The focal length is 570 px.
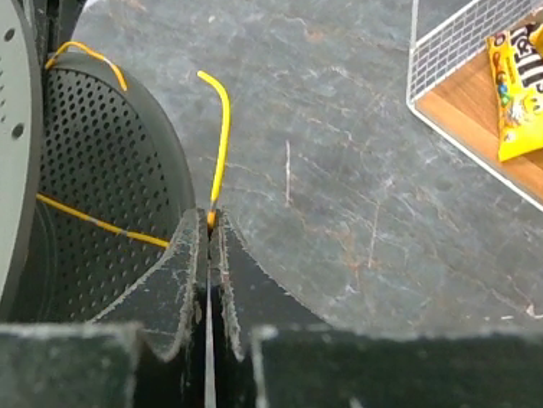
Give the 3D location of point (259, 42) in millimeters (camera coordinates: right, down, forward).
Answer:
(-13, -175, 601)

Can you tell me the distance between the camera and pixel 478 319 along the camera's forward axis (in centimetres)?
43.2

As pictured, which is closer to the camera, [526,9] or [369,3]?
[526,9]

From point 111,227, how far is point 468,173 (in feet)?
1.232

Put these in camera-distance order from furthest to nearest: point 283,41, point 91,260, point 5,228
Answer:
1. point 283,41
2. point 91,260
3. point 5,228

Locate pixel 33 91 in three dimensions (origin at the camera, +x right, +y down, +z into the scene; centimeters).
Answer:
(-5.5, -2.6, 12.4)

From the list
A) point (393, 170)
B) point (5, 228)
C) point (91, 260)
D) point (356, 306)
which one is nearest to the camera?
point (5, 228)

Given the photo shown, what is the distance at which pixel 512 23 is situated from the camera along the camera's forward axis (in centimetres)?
52.1

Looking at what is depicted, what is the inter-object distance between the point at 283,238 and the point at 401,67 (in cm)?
20.9

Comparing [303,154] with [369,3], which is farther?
[369,3]

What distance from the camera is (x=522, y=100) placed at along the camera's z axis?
1.526 feet

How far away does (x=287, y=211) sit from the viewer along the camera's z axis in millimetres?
501

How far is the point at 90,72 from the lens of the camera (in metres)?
0.206

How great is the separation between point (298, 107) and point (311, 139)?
40 millimetres

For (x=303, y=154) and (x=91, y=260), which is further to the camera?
(x=303, y=154)

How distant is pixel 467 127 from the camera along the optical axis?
19.43 inches

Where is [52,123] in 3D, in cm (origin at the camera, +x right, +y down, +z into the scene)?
(-8.4, -3.1, 20.7)

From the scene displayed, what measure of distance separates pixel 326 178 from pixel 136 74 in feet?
0.836

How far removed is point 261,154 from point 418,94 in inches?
6.04

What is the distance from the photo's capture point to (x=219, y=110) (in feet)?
1.862

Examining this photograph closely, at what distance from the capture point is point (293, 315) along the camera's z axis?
87mm

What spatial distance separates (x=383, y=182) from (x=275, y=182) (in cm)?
9.5

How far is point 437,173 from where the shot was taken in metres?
0.492
